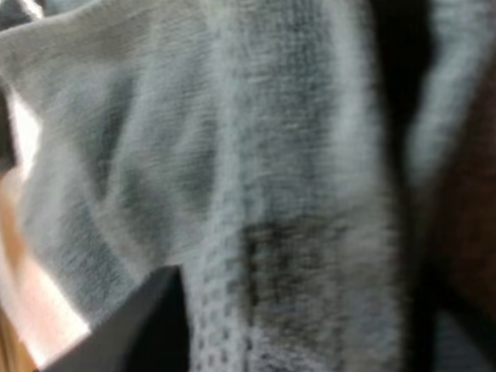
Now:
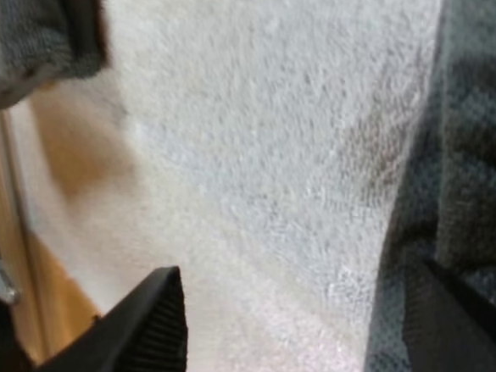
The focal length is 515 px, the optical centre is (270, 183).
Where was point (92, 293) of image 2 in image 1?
[37, 357]
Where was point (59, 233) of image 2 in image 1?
[16, 310]
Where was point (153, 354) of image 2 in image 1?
on the gripper
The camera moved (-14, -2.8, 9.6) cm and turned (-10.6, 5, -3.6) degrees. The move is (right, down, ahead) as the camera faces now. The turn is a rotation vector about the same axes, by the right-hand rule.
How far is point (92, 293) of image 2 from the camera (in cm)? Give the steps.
In image 1: (37, 357)
Lens distortion: small
Without the rotation = (37, 357) rotated by (10.6, -5, 3.6) degrees = (-16, 245)
Disparity in x = -16 − 92 = -108 px
Pixels from centre = -16 − 270 = -286 px
Depth = (focal length × move right − pixels from centre × move ahead) ÷ disparity = (515 × (-14) − (-286) × 9.6) ÷ (-108) = (-7210 − (-2745.6)) ÷ (-108) = -4464.4 ÷ (-108) = 41.3 cm
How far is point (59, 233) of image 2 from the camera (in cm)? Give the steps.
In image 1: (16, 310)
Lens distortion: small
Without the rotation = (16, 310) rotated by (10.6, -5, 3.6) degrees = (-40, 198)
Disparity in x = -40 − 59 = -99 px
Pixels from centre = -40 − 270 = -310 px
Depth = (focal length × move right − pixels from centre × move ahead) ÷ disparity = (515 × (-14) − (-310) × 9.6) ÷ (-99) = (-7210 − (-2976)) ÷ (-99) = -4234 ÷ (-99) = 42.8 cm
